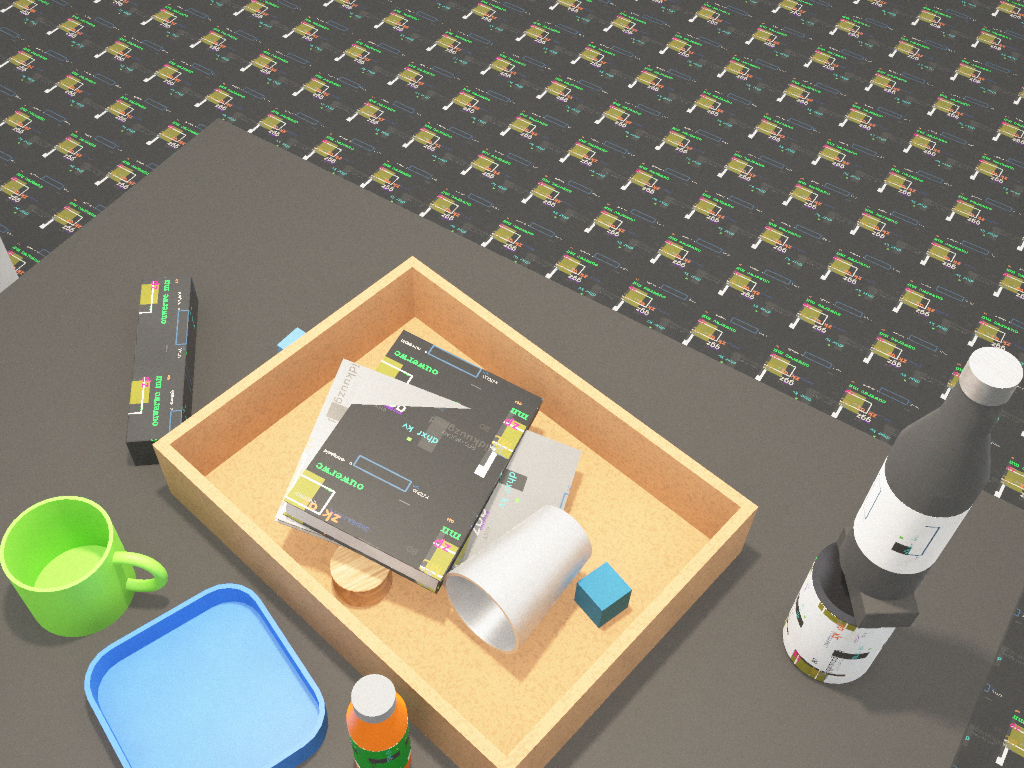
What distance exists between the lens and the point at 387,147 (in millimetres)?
2655

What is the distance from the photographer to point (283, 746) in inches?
34.55

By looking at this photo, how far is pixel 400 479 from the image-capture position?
0.941 m

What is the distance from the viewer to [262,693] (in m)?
0.903

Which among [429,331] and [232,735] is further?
[429,331]

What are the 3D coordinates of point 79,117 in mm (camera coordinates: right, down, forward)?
(-1006, -620, 2685)

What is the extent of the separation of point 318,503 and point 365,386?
0.119 meters

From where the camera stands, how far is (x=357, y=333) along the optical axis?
107.9 centimetres

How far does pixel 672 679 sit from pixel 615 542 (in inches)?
5.06

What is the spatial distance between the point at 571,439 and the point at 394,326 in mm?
210

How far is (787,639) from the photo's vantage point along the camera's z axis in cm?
93.0

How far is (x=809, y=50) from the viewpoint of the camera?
9.597ft

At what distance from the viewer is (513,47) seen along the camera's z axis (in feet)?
9.499

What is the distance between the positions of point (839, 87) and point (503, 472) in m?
2.183

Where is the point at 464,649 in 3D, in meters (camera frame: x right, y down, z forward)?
(-0.038, 0.214, 0.930)

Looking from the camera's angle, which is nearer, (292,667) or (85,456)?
(292,667)

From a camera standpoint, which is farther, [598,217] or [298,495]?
[598,217]
